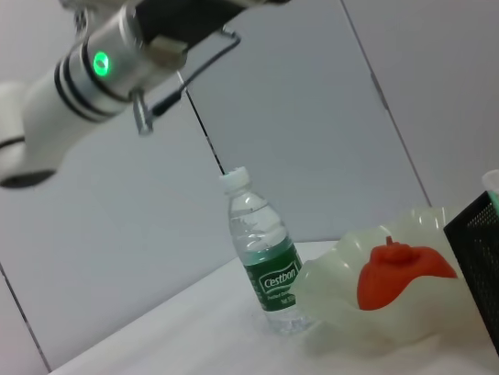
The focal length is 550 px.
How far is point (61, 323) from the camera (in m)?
0.87
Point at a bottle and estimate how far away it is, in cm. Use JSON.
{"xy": [268, 258], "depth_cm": 57.1}
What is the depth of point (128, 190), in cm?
93.5
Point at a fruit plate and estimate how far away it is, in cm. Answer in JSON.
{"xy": [345, 289], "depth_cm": 56.4}
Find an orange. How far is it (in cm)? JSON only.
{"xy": [398, 271], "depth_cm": 47.9}
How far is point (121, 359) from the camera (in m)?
0.74
